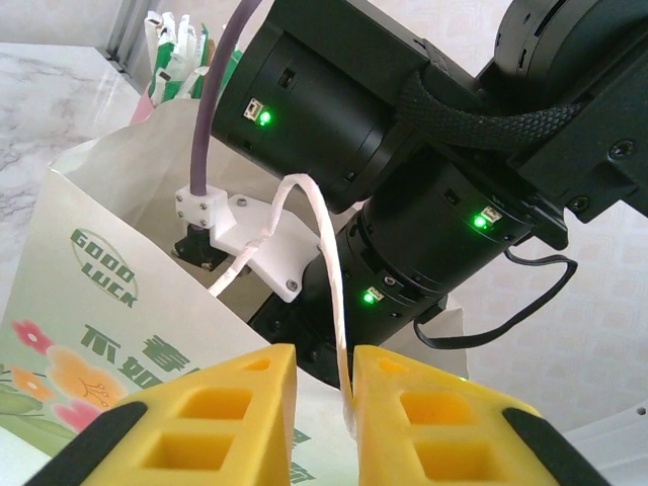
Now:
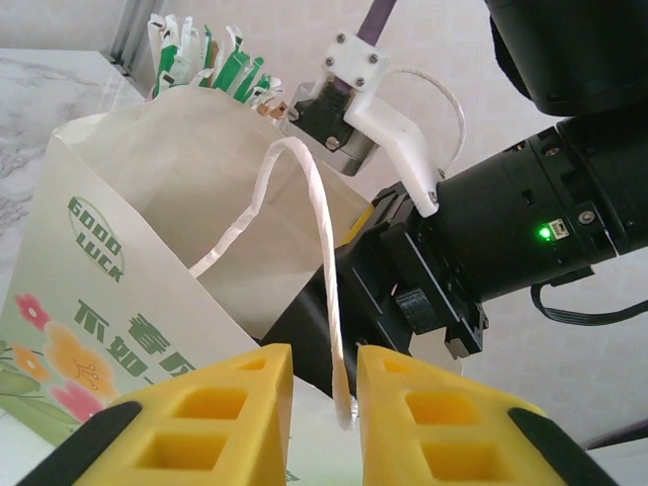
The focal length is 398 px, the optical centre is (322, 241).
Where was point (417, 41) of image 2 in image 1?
hidden
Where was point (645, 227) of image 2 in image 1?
moved
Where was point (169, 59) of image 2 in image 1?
[166, 56]
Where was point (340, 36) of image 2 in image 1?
moved
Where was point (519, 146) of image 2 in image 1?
moved
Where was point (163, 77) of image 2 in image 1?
[159, 74]
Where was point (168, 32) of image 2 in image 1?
[165, 30]
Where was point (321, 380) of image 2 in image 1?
moved
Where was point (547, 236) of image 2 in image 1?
moved
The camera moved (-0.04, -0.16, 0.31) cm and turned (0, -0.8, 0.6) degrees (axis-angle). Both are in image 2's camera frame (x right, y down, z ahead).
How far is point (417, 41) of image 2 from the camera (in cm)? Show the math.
Same point in image 1: hidden, so can't triangulate
Depth ≈ 51.6 cm
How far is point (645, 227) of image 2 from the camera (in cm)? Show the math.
Same point in image 1: it moved, so can't triangulate
Depth ≈ 13.0 cm
